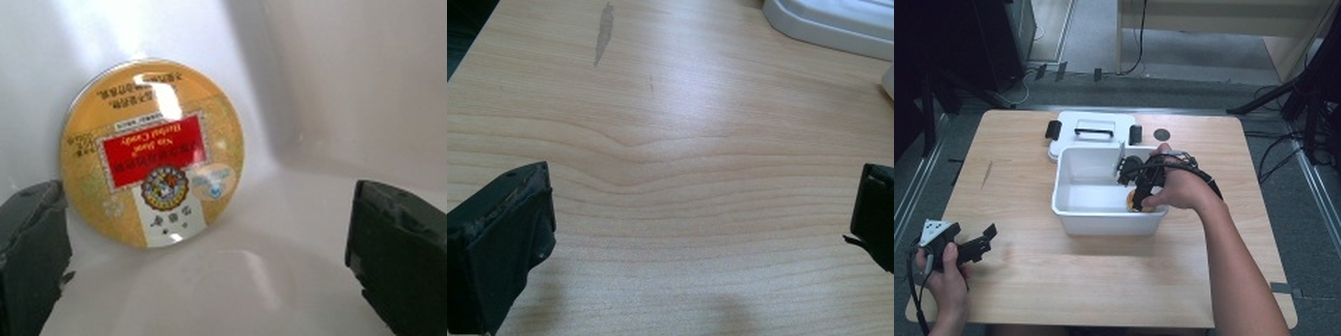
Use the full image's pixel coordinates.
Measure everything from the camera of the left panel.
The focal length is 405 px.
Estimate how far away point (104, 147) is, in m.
0.144
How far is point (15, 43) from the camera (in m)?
0.150
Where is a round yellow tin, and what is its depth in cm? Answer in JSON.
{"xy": [154, 152], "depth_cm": 14.8}
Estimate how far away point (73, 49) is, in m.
0.156
